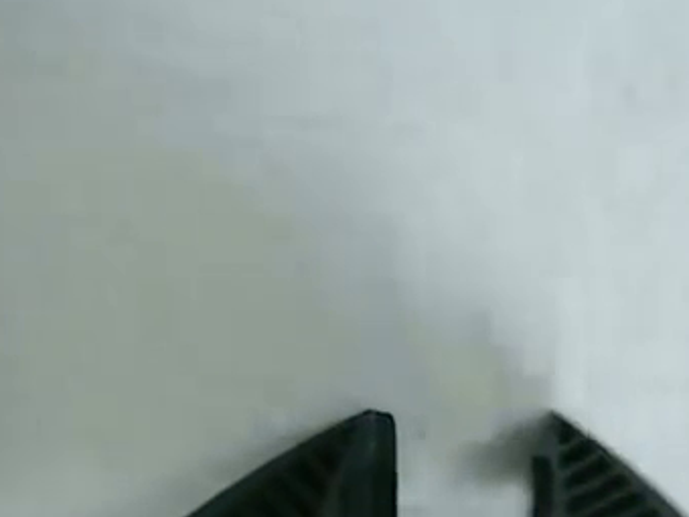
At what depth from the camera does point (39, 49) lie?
123 mm

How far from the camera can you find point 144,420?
0.133 meters

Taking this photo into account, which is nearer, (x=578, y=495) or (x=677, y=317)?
(x=578, y=495)

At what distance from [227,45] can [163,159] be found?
0.017 metres

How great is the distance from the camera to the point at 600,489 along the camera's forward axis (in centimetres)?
10.7

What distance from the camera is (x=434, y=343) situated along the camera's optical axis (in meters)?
0.131

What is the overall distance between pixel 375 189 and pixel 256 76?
21mm

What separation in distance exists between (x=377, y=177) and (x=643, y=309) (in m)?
0.043

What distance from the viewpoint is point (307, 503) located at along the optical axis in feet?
0.357

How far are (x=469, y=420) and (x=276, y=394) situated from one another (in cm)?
2.8

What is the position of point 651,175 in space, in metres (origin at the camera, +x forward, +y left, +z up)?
(0.126, -0.043, 0.012)

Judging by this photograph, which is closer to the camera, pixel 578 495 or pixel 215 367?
pixel 578 495

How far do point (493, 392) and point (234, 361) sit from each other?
0.124 feet

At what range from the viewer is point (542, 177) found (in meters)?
0.126

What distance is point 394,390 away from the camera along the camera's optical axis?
0.132m

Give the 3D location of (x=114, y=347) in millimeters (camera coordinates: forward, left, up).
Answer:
(131, 32, -12)

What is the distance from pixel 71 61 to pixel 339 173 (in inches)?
1.44

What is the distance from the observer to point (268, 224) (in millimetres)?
127

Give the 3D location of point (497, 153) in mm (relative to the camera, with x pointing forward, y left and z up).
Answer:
(125, -21, 15)

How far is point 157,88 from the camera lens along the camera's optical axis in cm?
12.4
